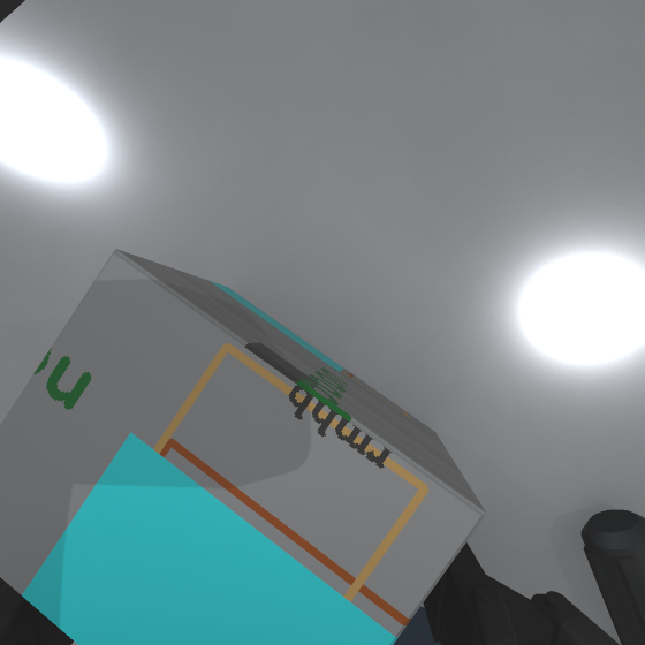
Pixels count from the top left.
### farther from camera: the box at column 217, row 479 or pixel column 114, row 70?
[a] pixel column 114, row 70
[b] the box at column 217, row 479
a

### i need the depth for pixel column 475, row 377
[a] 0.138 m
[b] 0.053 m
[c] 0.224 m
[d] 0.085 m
a

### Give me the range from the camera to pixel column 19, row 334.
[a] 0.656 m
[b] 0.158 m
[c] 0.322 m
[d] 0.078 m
b

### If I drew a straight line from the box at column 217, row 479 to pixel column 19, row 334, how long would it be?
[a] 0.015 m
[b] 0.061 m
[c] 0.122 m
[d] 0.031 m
c

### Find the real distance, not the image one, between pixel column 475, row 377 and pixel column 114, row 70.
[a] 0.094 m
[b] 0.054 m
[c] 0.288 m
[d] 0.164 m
d

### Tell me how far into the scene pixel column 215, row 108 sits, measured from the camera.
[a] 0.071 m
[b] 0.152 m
b

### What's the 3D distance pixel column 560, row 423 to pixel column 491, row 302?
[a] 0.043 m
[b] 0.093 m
a

